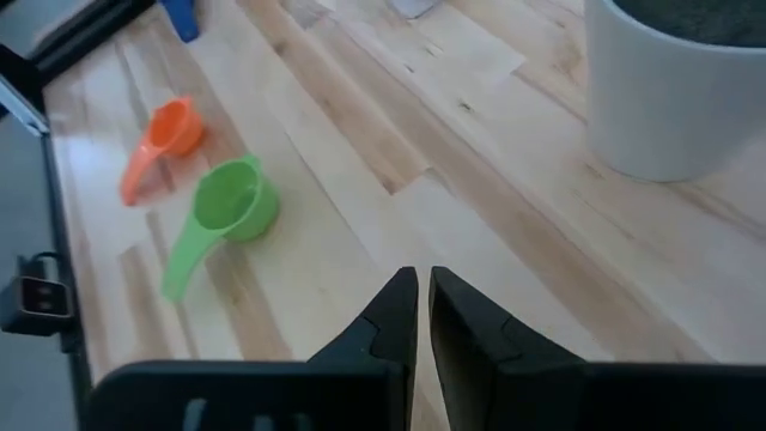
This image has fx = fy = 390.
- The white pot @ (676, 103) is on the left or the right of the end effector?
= right
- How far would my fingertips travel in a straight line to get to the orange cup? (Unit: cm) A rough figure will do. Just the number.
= 41
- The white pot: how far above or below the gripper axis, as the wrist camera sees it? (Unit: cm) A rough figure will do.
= up by 4
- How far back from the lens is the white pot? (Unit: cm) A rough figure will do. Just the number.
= 19
